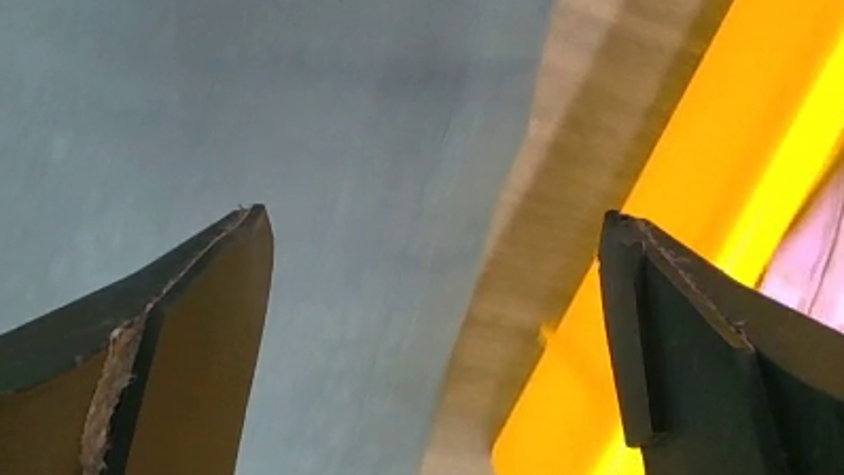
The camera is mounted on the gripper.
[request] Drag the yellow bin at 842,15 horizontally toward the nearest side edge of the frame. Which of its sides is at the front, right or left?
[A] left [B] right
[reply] B
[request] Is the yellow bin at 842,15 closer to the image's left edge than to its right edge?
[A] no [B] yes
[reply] A
